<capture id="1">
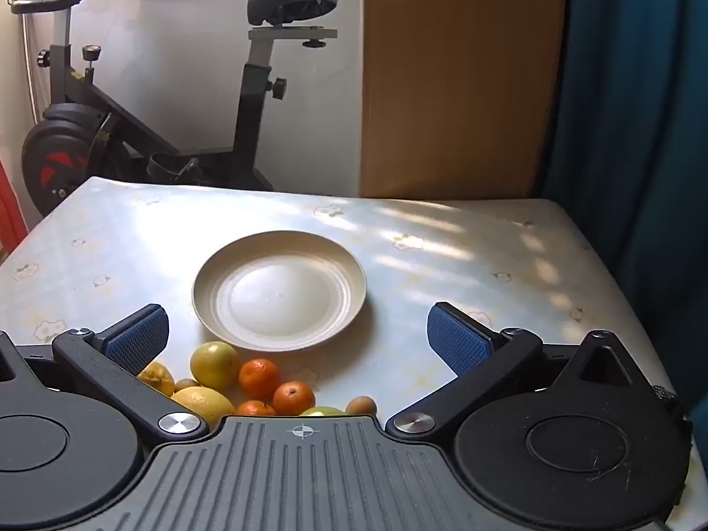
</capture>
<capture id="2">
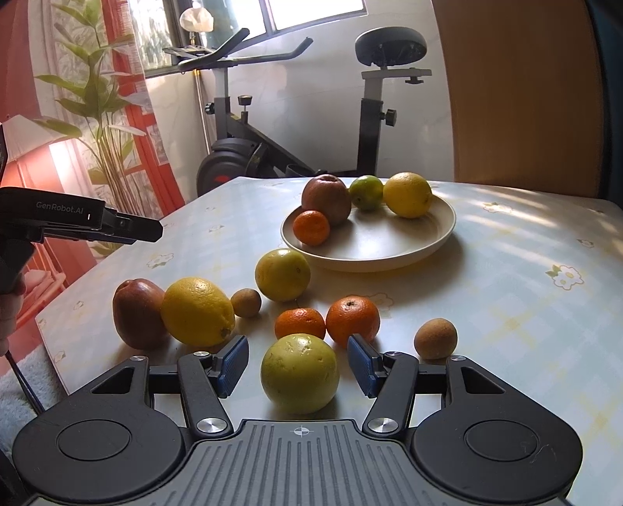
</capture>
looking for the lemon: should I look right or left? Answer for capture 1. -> Left.
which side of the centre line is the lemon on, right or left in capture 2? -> Left.
